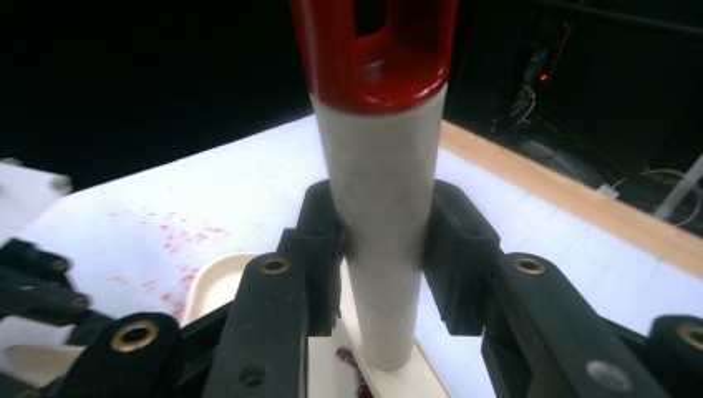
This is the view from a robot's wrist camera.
Question: how about the white brush handle at 385,206, is it farther than 1.3 inches from the camera
Reply YES or NO.
Answer: YES

Question: How far into the scene is the spot at 642,226, counting from the camera? (Unit: inches) No need to be exact. Use a full sentence.
Answer: The camera depth at the spot at 642,226 is 15 inches.

Question: Would you say the spot at 501,136 sits under 44 inches away from the camera? Reply YES or NO.
Answer: NO

Question: Can you tell how far the spot at 191,48 is from the camera? (Unit: inches) No need to be exact. Use a full sentence.
Answer: Looking through the camera, the spot at 191,48 is about 28 inches away.

Question: Does the spot at 125,47 lie farther from the camera than the spot at 501,22? Reply YES or NO.
Answer: NO

Question: How far is it from the spot at 501,22 over to the white brush handle at 385,206? (Unit: inches) No need to be exact. Use a full sentence.
Answer: From the spot at 501,22 to the white brush handle at 385,206 it is 55 inches.

Question: What's the z-distance of the spot at 463,209 from the camera? (Unit: inches) No need to be exact. Use a full sentence.
Answer: The camera is separated from the spot at 463,209 by 3 inches.

Question: Is distance camera to the spot at 203,272 smaller than 4 inches? Reply YES or NO.
Answer: NO

